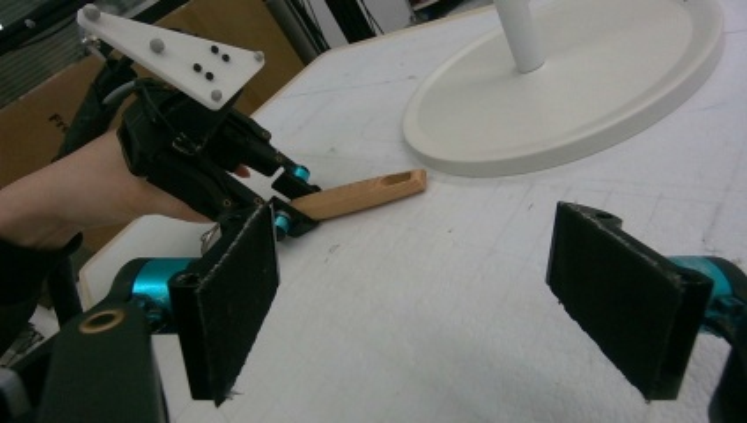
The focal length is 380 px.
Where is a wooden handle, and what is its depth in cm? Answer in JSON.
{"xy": [358, 196], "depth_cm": 26.2}
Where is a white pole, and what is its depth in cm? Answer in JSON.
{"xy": [522, 36], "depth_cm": 25.6}
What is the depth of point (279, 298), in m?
0.249
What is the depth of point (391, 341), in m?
0.182
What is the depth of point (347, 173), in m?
0.324
